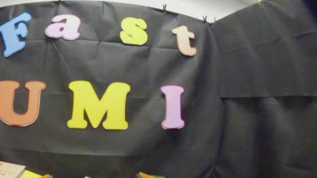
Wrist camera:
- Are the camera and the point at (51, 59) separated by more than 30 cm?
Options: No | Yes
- Yes
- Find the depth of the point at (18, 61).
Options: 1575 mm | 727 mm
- 727 mm
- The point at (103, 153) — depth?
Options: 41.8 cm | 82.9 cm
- 82.9 cm
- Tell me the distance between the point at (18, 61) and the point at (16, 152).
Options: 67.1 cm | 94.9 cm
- 67.1 cm
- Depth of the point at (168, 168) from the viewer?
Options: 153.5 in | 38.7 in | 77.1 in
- 38.7 in
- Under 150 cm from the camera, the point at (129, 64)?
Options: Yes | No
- Yes
